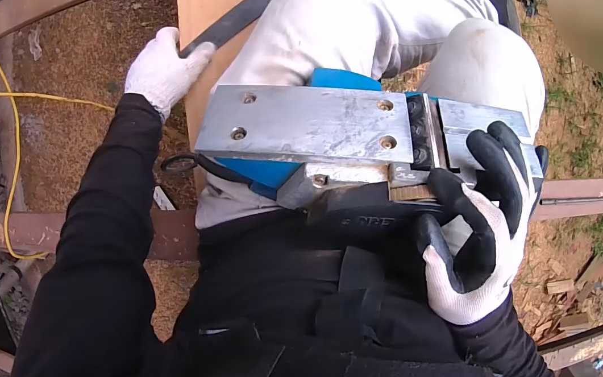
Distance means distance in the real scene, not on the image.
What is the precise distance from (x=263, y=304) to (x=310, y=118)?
149 millimetres

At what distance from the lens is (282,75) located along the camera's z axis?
1.084 feet

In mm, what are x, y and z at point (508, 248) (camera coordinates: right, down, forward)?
(146, 43, 213)

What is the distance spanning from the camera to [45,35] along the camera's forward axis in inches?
57.00

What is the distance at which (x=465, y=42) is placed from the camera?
32.7cm

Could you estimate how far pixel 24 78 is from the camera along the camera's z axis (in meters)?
1.510

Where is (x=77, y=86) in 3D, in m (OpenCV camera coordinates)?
(-1.166, -0.528, 1.489)

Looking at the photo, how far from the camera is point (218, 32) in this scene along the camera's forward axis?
0.481 meters

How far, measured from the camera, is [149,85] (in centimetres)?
40.3

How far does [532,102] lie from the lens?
1.048 ft

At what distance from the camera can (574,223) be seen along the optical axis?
1.498 m

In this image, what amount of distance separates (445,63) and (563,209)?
559mm

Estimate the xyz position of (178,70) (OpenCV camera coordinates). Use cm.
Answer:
(-16.3, -15.7, 42.6)

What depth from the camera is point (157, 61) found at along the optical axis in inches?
16.61

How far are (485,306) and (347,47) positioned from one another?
272 millimetres
